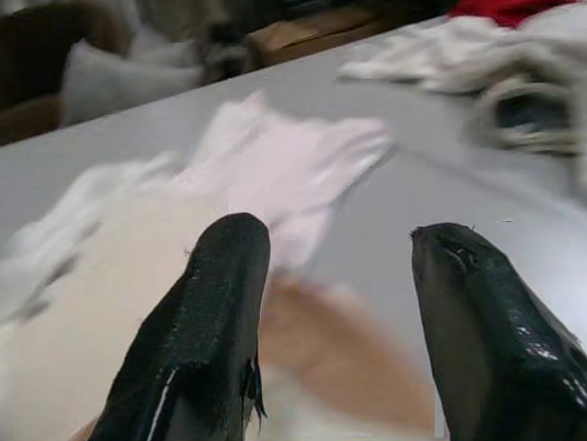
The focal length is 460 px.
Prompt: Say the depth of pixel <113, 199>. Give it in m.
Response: 0.400m

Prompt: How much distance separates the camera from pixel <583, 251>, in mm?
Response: 279mm

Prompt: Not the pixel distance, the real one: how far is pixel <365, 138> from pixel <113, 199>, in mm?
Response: 232mm

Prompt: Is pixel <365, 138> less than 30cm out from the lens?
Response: no

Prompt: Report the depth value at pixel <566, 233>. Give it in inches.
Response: 11.6in

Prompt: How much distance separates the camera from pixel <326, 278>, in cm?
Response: 29.6cm

